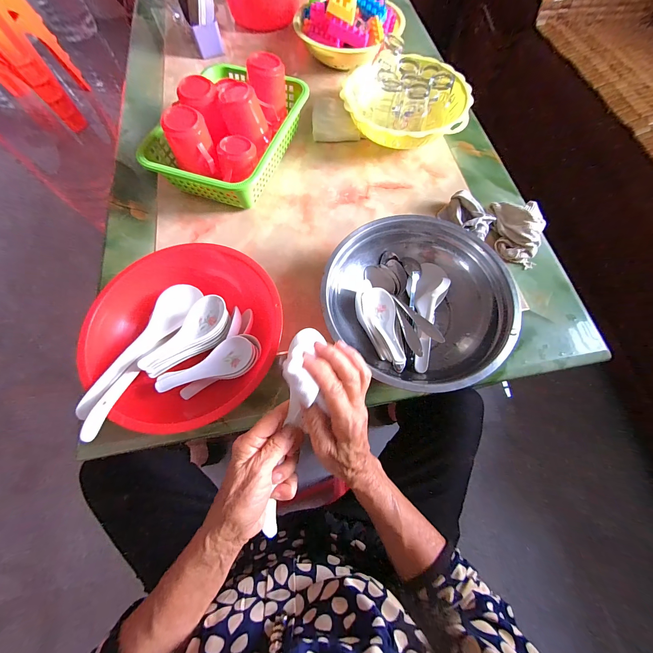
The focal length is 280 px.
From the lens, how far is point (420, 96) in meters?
0.496

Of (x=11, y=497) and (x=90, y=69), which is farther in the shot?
(x=90, y=69)

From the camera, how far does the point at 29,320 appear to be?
1.004m

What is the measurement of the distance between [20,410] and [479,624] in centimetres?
145.7

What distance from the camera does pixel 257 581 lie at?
28.8 cm

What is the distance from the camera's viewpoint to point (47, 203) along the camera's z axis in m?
1.129

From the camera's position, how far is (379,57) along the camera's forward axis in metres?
0.538

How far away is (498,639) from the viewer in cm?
23.4

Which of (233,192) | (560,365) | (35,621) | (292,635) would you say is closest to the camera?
(292,635)

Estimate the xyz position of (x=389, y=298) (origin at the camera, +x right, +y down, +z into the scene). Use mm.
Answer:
(99, -44, 428)

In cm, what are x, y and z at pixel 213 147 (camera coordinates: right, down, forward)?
(-19.4, -30.7, 47.1)

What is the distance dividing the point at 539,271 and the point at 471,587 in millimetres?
450

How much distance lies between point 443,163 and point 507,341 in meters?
0.398

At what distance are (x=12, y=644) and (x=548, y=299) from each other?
6.721 feet

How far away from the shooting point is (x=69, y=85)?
1772 mm

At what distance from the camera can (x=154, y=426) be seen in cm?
31.7

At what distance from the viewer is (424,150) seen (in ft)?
1.842

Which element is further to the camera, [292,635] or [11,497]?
[11,497]

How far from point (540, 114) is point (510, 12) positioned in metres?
0.365

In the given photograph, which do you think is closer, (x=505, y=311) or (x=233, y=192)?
(x=505, y=311)

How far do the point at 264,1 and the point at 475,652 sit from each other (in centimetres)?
121.7

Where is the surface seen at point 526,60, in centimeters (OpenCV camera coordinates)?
(66.8, -88.8, 91.8)

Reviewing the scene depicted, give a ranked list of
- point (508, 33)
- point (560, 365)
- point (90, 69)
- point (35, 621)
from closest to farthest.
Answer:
point (560, 365) → point (508, 33) → point (35, 621) → point (90, 69)
